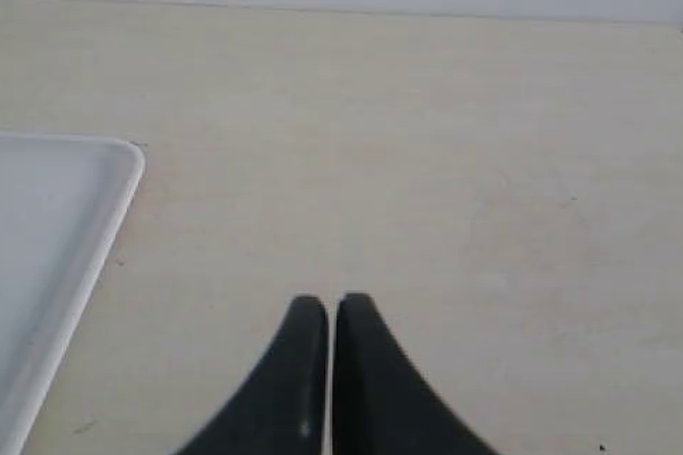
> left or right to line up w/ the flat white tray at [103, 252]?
Left.
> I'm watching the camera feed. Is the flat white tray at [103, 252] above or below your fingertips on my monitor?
Above.
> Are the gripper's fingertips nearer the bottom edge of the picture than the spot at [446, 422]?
No.
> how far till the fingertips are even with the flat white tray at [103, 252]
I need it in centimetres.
About 23.0 cm.
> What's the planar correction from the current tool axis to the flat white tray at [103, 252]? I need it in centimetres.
Left: 12.2 cm, down: 10.4 cm.
